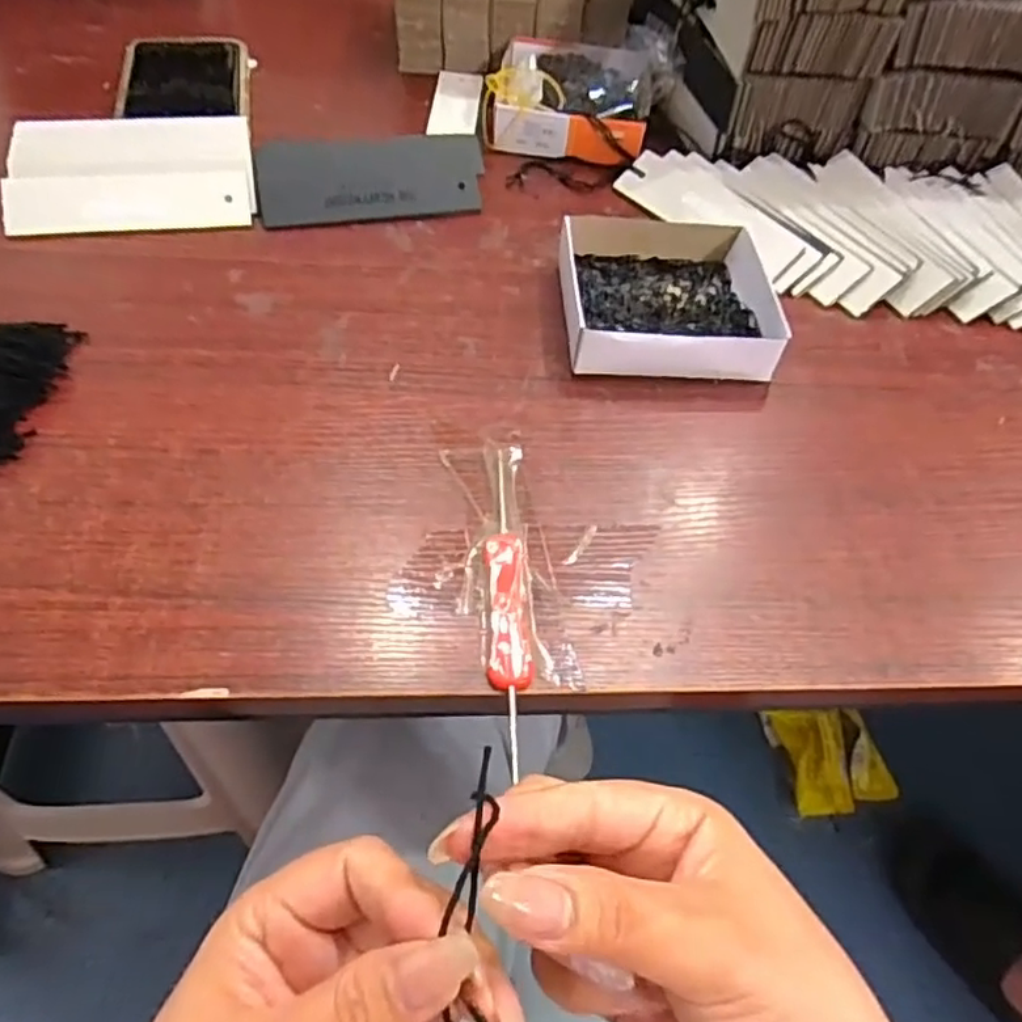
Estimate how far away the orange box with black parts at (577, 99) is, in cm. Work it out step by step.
Edges: (485, 109), (650, 109)
True size ~ 11.2 cm
Size in pixels = 650 - 485 = 165 px
Focal length ~ 760 px
Depth = focal length * true size / size in pixels = 760 * 11.2 / 165 = 51.6 cm
